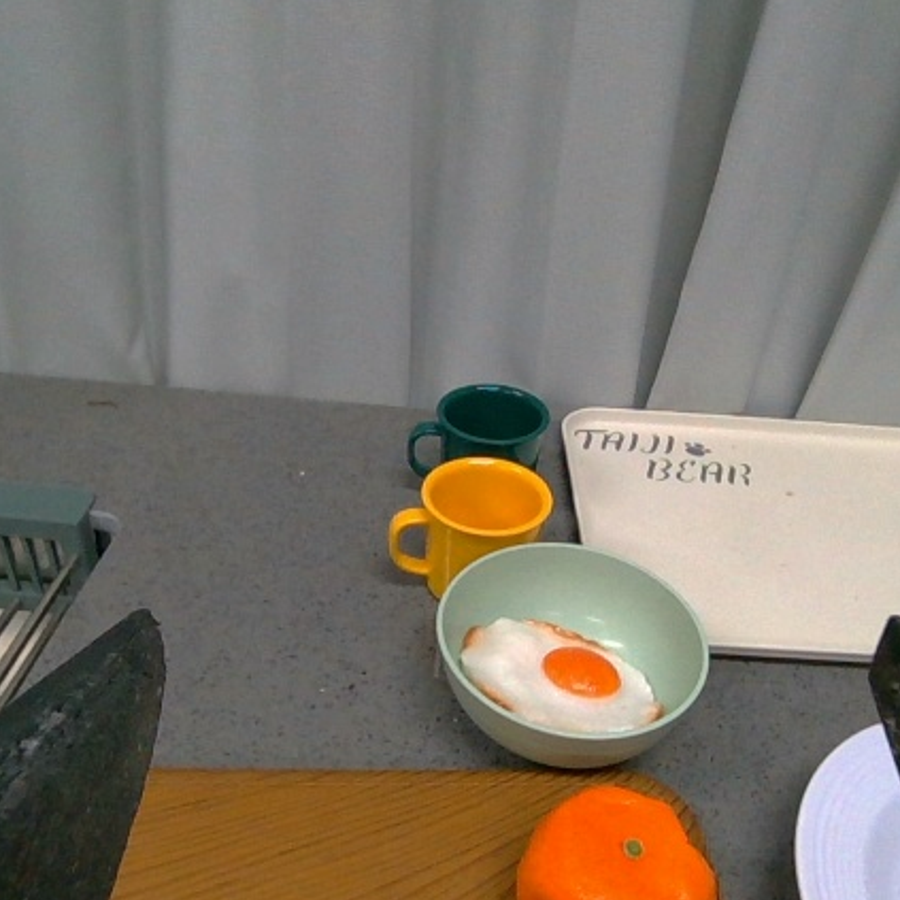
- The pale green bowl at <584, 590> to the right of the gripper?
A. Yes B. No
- A. Yes
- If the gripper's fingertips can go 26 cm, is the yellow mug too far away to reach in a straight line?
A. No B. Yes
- B. Yes
